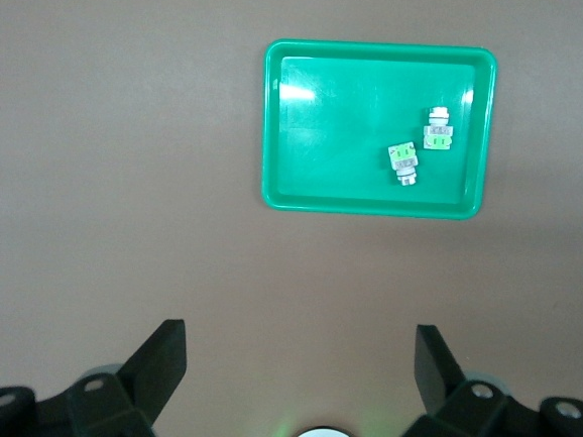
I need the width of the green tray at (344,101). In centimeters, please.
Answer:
Around 33.4 centimeters
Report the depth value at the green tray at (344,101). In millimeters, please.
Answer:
Around 598 millimeters
